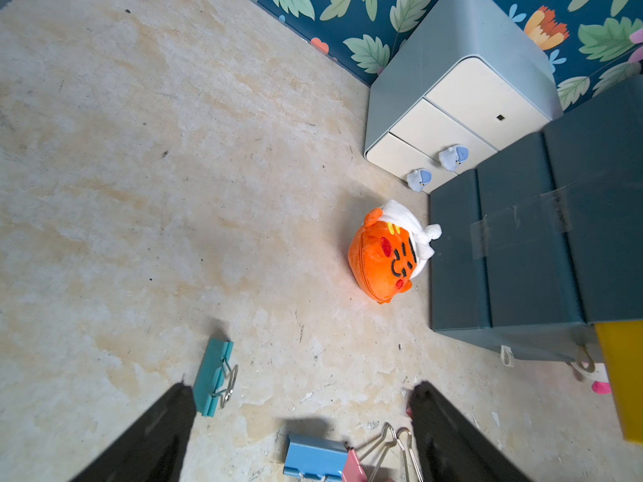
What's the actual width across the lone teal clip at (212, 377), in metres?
0.032 m

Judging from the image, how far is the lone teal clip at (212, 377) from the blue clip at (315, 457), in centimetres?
10.7 cm

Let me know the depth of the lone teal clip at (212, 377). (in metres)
0.212 m

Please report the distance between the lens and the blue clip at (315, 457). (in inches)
8.8 in

